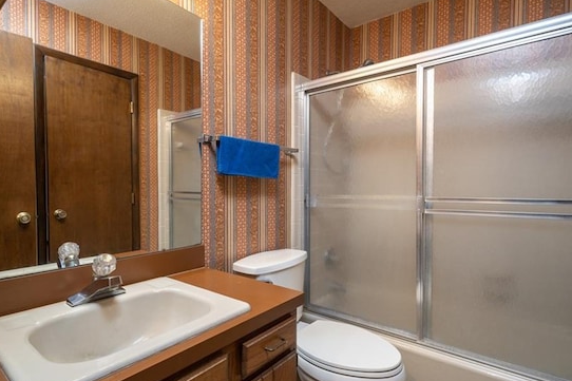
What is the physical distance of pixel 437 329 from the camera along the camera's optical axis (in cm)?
155

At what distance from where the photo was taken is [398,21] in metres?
2.24

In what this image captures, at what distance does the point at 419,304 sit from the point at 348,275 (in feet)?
1.42

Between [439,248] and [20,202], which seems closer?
[20,202]

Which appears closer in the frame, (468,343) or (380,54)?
(468,343)

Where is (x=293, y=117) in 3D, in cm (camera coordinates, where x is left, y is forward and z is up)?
(-5, 187, 45)

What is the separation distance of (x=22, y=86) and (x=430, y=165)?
1.66 meters

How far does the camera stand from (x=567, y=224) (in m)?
1.30

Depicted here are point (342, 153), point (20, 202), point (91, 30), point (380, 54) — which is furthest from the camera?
point (380, 54)

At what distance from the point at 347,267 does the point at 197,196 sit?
1073 millimetres

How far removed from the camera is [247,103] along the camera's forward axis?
4.96ft

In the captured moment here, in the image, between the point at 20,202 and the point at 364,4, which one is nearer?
the point at 20,202

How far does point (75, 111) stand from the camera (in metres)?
0.92

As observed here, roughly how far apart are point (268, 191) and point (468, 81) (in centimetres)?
112

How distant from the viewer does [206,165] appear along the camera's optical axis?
132cm

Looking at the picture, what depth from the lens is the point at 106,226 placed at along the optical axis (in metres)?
1.00

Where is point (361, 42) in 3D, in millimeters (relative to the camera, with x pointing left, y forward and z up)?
(-590, 2415, 1160)

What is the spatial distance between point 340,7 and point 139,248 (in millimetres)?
2061

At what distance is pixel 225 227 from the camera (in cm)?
138

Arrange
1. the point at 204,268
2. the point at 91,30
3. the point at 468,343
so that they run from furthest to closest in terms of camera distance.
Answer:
the point at 468,343 > the point at 204,268 > the point at 91,30

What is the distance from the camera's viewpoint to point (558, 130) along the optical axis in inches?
52.3

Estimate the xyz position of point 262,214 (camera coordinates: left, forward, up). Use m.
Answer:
(0.13, 1.61, -0.13)

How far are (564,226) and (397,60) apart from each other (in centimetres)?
107
